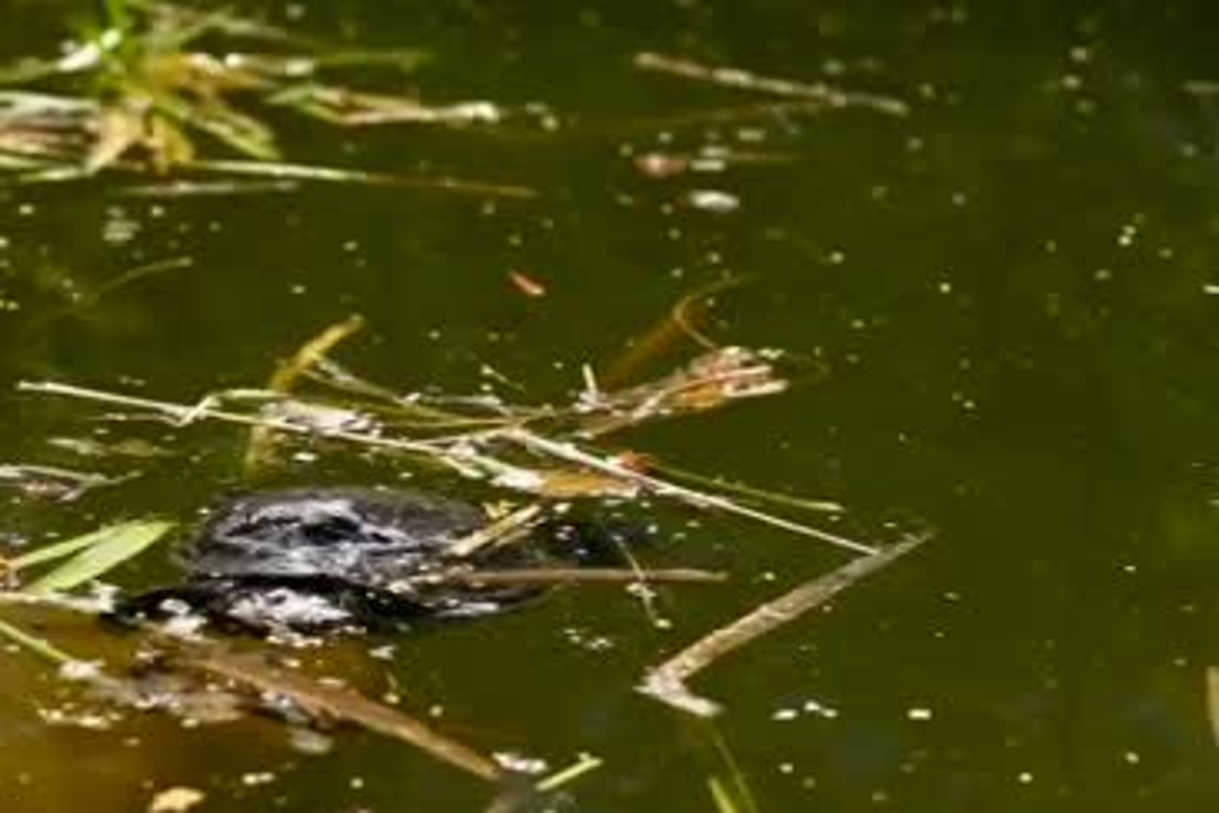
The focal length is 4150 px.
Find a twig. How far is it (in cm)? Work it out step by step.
Pixel: (444, 454)
Endpoints: (24, 381), (870, 548)
Span in pixels = √((870 − 24)² + (548 − 381)²) = 862 px
True span ≈ 24.6 cm
Distance = focal length × true span ÷ span in pixels = 4150 × 24.6 ÷ 862 = 118.4 cm
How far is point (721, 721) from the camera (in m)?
1.022
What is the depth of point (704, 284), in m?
1.348
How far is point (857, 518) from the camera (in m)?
1.139
